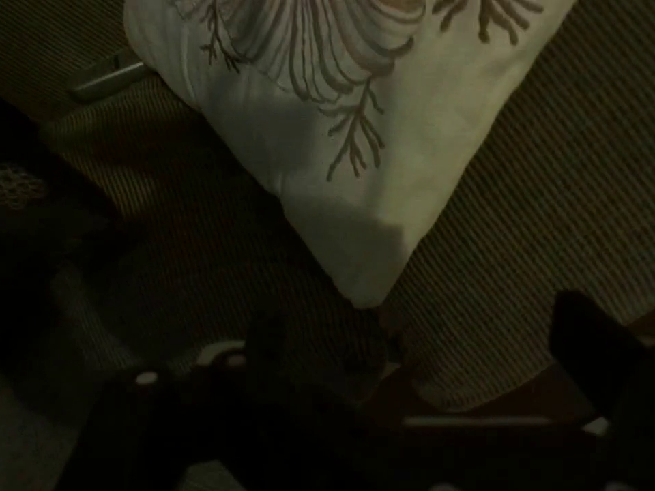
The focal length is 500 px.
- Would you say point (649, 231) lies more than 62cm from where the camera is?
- no
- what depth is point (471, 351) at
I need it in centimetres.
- Approximately 37.9cm.
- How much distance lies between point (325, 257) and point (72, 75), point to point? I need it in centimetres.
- 39.5cm or so.
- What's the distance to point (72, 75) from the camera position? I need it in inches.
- Around 21.8in.
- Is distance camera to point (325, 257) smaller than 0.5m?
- yes
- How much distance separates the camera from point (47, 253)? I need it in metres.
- Maybe 0.388m.
